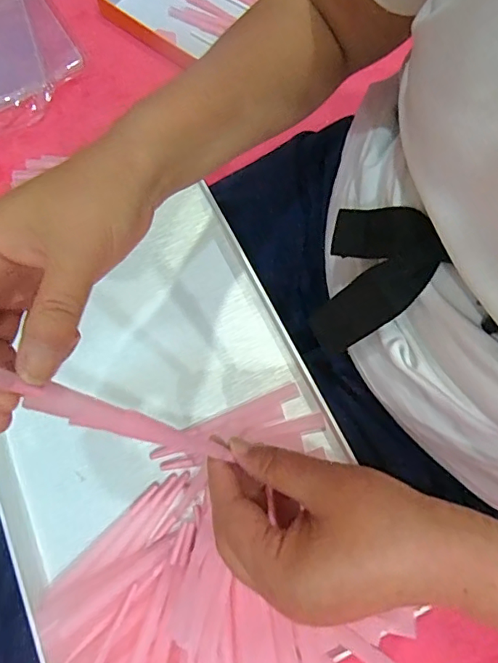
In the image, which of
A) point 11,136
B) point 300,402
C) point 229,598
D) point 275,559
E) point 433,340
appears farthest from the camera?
point 11,136

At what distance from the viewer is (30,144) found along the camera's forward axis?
0.61 metres

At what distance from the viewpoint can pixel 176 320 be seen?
1.383 ft

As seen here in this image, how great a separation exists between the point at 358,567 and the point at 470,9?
0.25 m

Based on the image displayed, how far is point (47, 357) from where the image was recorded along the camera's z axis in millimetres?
202

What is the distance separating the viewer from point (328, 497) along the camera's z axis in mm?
277

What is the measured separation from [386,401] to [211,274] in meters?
0.17

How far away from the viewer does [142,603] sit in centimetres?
39.0

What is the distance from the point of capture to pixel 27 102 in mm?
607

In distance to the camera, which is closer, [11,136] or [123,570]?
[123,570]

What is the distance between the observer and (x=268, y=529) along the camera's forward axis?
0.930ft

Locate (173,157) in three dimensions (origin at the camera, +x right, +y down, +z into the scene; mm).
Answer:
(-42, -97, 249)

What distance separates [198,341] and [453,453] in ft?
0.65

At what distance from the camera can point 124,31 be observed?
24.91 inches

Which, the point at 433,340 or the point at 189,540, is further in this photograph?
the point at 189,540

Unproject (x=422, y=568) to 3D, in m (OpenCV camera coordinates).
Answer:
(0.078, 0.100, 0.262)

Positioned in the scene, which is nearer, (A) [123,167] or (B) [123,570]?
(A) [123,167]

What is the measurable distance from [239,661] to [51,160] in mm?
552

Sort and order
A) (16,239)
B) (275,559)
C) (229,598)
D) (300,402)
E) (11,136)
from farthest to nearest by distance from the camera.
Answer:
(11,136), (300,402), (229,598), (275,559), (16,239)

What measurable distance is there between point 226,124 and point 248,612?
1.006ft

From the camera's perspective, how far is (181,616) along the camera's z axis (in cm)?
35.8

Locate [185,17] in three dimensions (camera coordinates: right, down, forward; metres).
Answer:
(-0.100, -0.497, 0.660)

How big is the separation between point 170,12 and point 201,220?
46.8 centimetres
